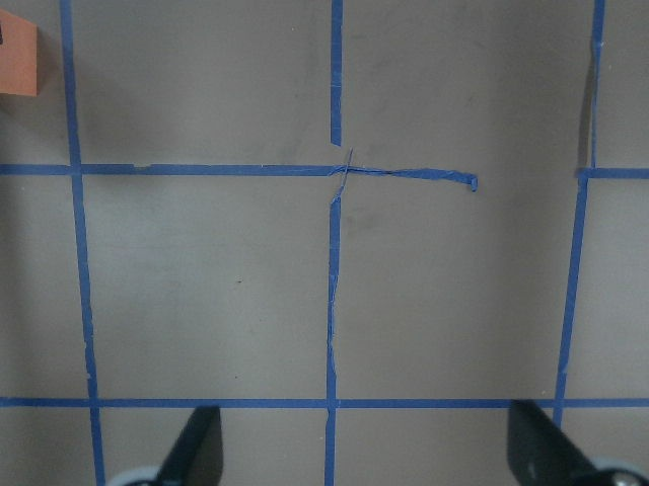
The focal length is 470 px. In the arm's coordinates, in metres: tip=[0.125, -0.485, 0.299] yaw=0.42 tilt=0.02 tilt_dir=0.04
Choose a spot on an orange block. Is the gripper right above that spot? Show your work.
Orange block: pixel (16, 30)
Where the gripper would land: (335, 267)
Error right in the picture ≈ -0.270 m
Error up in the picture ≈ 0.218 m
Picture right, in the arm's axes = (cos(yaw), sin(yaw)) = (cos(0.42), sin(0.42)) = (0.913, 0.408)
Picture up, in the arm's axes = (-sin(yaw), cos(yaw)) = (-0.408, 0.913)
Move = error right · picture right + error up · picture up = -0.270 · (0.913, 0.408) + 0.218 · (-0.408, 0.913) = (-0.335, 0.089) m
Target = tip + move = (0.125, -0.485) + (-0.335, 0.089) = (-0.210, -0.396) m
Distance to move = √((-0.335)² + 0.089²) = 0.347 m
Lined up (within 0.02 m)? 0.347 ≥ 0.02, so no
